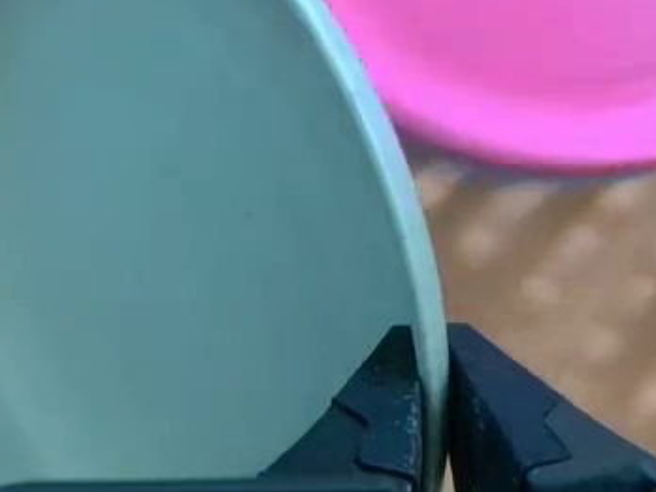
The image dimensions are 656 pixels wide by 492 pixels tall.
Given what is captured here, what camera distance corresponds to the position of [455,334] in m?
0.098

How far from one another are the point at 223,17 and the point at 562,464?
10.6 centimetres

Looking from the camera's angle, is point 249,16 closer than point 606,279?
Yes

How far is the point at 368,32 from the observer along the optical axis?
17.8 cm

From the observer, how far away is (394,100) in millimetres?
159

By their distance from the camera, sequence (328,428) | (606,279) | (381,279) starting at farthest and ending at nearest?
(606,279), (381,279), (328,428)

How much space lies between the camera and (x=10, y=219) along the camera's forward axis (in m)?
0.181

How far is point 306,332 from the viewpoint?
0.435 feet

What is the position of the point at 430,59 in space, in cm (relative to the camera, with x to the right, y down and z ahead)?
(3.1, -5.5, 17.9)

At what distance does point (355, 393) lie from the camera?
0.077 m

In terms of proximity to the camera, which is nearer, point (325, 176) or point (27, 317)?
point (325, 176)

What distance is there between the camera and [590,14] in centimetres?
17.9

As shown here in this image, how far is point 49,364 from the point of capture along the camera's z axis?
0.183 meters

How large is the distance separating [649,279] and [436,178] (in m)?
0.083

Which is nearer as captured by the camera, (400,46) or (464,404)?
(464,404)

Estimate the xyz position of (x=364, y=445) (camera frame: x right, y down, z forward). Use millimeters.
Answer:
(4, 21, 63)

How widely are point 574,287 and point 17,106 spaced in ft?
0.594

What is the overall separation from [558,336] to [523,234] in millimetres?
37

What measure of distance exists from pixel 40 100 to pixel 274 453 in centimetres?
10.9

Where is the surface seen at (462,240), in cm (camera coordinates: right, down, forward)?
(4.8, -0.2, 21.2)

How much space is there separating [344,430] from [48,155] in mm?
136

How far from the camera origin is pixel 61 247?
0.174 meters

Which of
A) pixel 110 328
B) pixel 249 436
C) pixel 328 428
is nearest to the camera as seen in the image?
pixel 328 428
